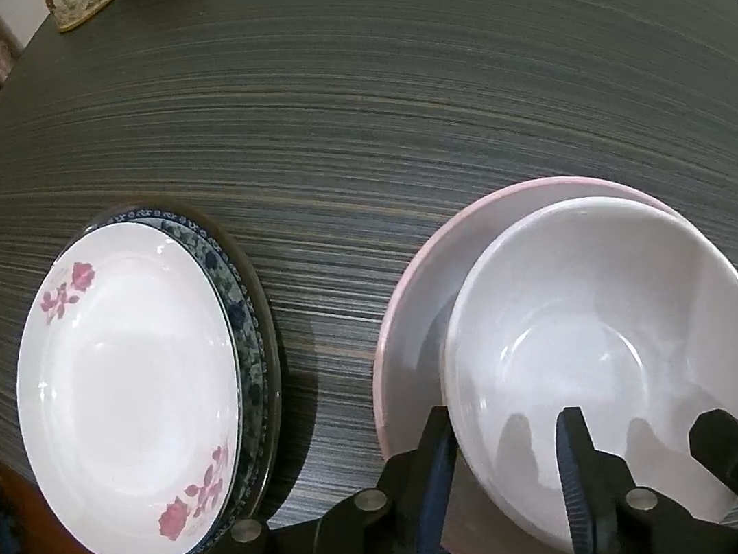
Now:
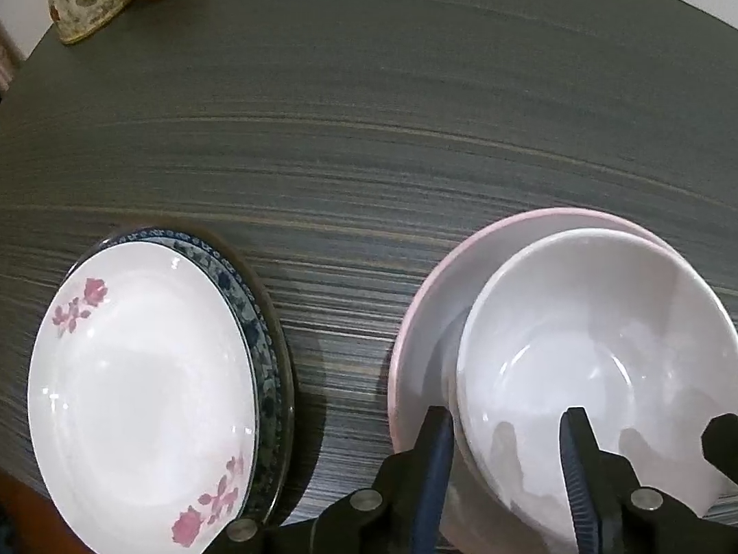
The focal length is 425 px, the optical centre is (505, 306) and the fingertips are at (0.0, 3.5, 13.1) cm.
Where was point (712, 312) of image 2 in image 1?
[736, 292]
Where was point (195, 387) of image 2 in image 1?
[180, 372]
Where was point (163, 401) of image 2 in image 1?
[153, 386]
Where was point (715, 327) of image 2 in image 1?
out of view
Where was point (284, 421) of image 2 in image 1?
[271, 408]
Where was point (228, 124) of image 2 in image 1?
[221, 101]
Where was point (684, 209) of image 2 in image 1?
[697, 186]
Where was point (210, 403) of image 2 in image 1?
[196, 389]
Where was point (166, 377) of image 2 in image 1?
[152, 362]
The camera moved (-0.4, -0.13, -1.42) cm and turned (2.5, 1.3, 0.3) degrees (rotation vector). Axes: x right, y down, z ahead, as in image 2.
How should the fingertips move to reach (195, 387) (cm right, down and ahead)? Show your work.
In image 1: (180, 372)
Lens distortion: too large to triangulate
Depth by eye ≈ 17.3 cm
Right of the camera ≈ -16.0 cm
Down from the camera ≈ 4.2 cm
Offset = (right, down, depth) - fingertips = (-16.0, 4.2, 17.3) - (0.0, 3.5, 13.1) = (-16.0, 0.7, 4.2) cm
Between the fingers? no
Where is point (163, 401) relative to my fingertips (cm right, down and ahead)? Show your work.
In image 1: (153, 386)
Lens distortion: too large to triangulate
Depth by eye ≈ 16.8 cm
Right of the camera ≈ -18.3 cm
Down from the camera ≈ 5.1 cm
Offset = (right, down, depth) - fingertips = (-18.3, 5.1, 16.8) - (0.0, 3.5, 13.1) = (-18.3, 1.6, 3.7) cm
Between the fingers? no
